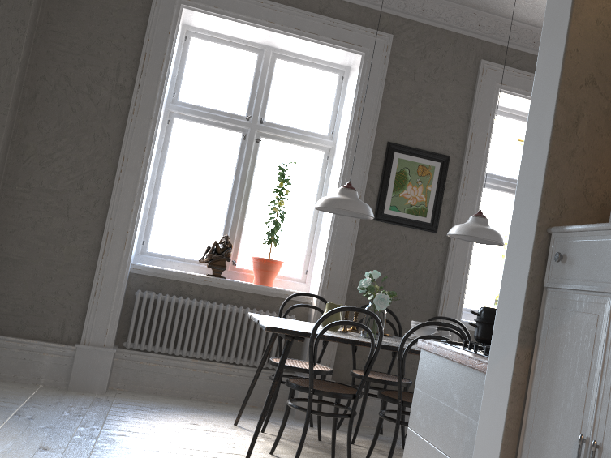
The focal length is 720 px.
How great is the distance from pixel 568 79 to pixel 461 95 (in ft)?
11.9

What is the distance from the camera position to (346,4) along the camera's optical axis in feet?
17.9

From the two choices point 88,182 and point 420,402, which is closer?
point 420,402

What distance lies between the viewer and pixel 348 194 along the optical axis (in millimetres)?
4385

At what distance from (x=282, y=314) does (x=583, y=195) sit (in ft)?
12.0

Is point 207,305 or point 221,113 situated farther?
point 221,113

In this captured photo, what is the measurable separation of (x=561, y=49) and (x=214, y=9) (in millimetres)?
3625

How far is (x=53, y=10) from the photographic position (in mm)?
5102

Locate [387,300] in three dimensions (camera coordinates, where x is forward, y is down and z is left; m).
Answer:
(4.21, 0.42, -0.48)

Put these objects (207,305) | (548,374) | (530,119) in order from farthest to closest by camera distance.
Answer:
(207,305)
(530,119)
(548,374)

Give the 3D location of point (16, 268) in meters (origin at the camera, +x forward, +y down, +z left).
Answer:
(5.00, 0.27, 1.92)

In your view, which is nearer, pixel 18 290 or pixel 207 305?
pixel 18 290

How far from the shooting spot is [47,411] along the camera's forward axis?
431 cm

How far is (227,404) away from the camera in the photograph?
536cm

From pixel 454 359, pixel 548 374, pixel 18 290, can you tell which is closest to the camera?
pixel 548 374

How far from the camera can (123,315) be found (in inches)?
210

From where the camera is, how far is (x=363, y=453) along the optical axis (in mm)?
4497

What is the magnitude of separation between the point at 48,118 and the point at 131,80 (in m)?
0.61

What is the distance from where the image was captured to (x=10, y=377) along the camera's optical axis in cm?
496

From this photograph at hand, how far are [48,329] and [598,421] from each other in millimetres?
4157

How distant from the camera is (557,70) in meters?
2.10

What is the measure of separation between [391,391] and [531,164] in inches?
95.5

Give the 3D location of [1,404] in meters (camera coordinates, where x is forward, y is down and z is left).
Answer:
(4.29, 1.01, 1.73)
